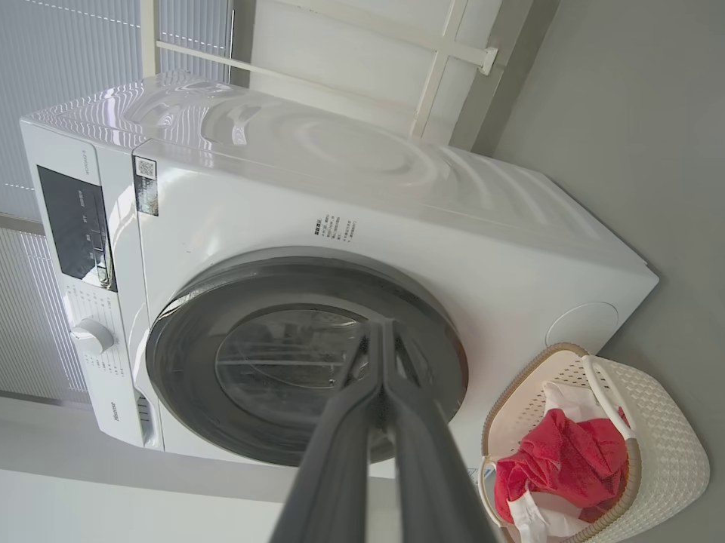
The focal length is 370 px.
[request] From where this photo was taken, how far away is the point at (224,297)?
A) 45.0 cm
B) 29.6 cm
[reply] A
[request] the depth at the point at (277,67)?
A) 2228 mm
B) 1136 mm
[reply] B
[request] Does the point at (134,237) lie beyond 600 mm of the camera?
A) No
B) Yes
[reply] A
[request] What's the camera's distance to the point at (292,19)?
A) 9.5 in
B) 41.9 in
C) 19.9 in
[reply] B
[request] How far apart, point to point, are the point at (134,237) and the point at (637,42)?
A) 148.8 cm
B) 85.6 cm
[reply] B
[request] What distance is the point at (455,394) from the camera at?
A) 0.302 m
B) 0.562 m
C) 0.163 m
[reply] B
